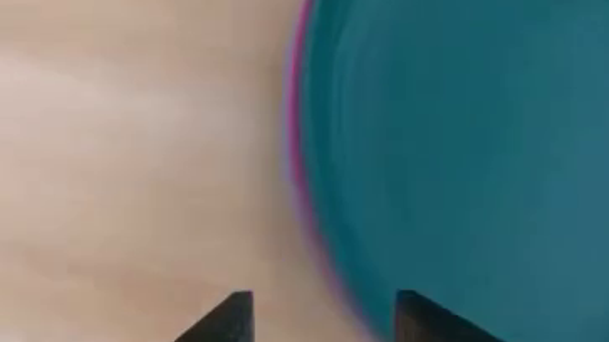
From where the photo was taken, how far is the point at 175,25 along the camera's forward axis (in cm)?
18.4

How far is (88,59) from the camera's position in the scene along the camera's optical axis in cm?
17.6

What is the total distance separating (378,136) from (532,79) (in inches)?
2.38

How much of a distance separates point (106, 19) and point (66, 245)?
0.246 ft

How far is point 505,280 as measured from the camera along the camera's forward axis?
18.4cm

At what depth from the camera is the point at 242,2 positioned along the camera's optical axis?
191mm

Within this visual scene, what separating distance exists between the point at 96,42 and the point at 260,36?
0.055 metres

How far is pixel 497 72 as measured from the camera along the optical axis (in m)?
0.190

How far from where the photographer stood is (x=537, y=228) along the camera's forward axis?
189 millimetres

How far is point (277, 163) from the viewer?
0.191 metres

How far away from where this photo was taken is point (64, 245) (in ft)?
0.561

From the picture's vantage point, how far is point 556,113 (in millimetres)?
195

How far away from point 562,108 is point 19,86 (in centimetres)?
18.2

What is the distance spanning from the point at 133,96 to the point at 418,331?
12.9 cm

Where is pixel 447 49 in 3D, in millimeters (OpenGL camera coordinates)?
(47, 40, -186)

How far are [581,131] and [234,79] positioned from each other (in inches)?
4.85

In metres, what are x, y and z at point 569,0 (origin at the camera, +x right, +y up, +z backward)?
(0.091, 0.058, -0.196)

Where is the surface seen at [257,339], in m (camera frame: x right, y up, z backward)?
(-0.017, -0.059, -0.186)
